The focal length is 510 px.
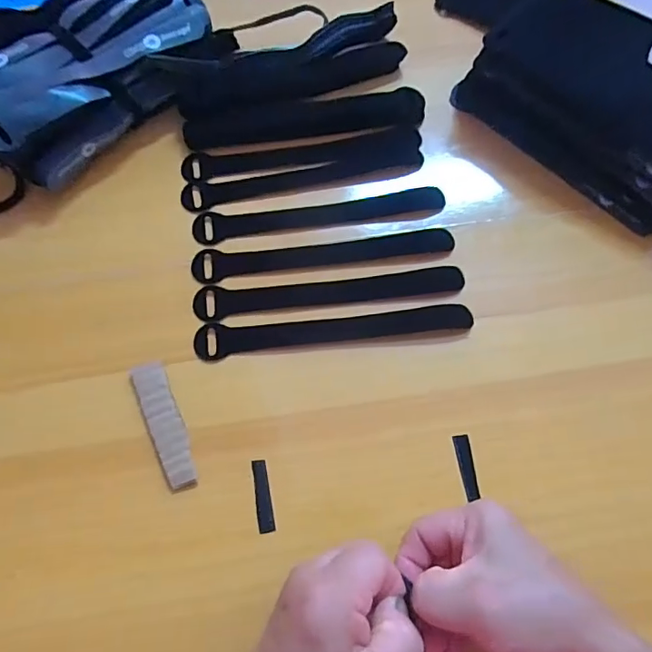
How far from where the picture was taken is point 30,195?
41.1 cm

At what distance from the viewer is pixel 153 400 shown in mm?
345

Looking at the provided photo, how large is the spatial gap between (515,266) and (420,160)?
0.119m

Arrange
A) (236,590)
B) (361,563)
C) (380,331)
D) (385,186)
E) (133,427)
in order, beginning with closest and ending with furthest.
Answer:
(361,563), (236,590), (133,427), (380,331), (385,186)

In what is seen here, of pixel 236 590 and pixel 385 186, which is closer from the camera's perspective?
pixel 236 590

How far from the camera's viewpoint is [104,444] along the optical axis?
33.1 centimetres

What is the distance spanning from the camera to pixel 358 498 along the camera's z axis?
33.2cm

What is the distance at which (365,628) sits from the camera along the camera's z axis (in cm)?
23.7

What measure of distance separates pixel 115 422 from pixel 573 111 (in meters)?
0.408

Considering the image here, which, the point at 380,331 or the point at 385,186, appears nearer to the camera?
the point at 380,331

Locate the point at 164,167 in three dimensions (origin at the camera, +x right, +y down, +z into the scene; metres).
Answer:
(-0.136, -0.134, 0.433)

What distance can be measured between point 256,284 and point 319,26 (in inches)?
9.26

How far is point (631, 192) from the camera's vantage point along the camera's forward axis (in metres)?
0.392

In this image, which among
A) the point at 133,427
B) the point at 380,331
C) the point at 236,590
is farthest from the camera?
the point at 380,331

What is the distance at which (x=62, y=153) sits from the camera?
38.9 centimetres

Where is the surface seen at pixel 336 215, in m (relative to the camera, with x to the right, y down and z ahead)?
(0.009, -0.090, 0.417)

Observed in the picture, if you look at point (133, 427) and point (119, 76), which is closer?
point (133, 427)

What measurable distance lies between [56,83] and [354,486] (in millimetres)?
371

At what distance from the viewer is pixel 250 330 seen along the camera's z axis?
371 mm

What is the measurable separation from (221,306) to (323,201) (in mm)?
124

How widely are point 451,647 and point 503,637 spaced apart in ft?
0.141

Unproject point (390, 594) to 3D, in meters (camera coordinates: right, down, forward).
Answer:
(0.033, 0.137, 0.262)

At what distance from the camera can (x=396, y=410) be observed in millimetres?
352
